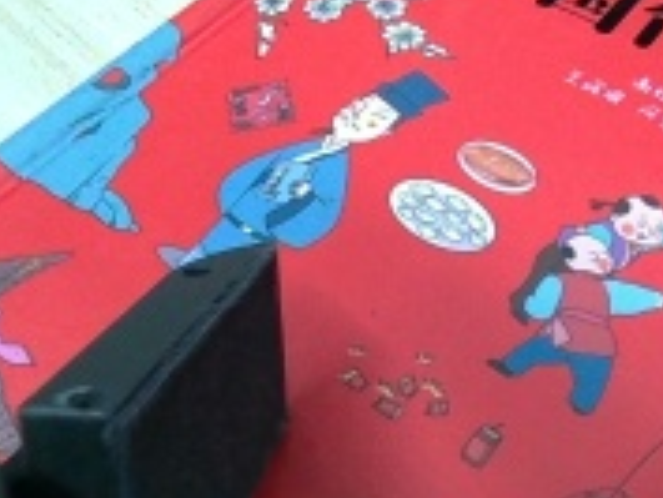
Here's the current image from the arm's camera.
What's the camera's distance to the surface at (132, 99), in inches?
about 5.6 inches
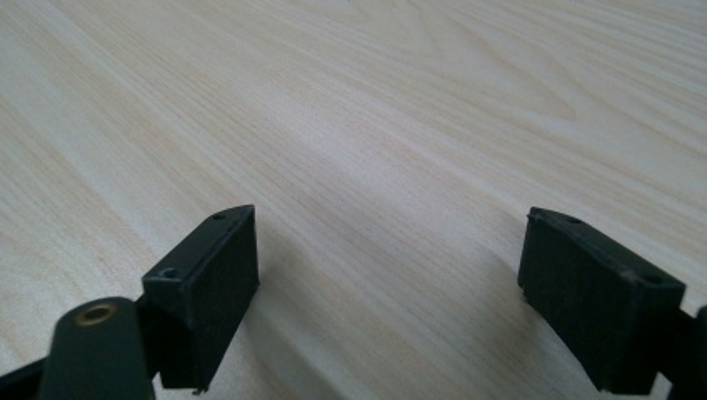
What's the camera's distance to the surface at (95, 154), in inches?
about 5.0 inches
